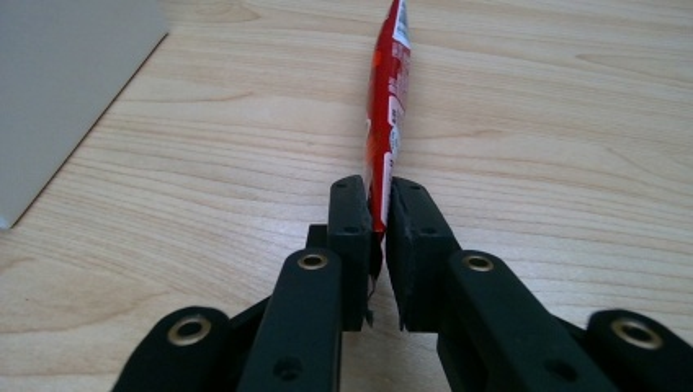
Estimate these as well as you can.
[request] Estimate the real-world distance between pixel (263, 203) and pixel (175, 77).
[reply] Around 9.0 centimetres.
[request] Distance from pixel (77, 106) to pixel (156, 46)?
[reply] ~6.1 centimetres
[request] Pixel (156, 46) and pixel (105, 198): which is further from the camera?
[reply] That would be pixel (156, 46).
[request] In terms of distance to the camera, which is greater: pixel (138, 335) or pixel (77, 106)?
[reply] That's pixel (77, 106).
[request] Estimate the camera's range to pixel (175, 77).
[reply] Roughly 17.5 centimetres.
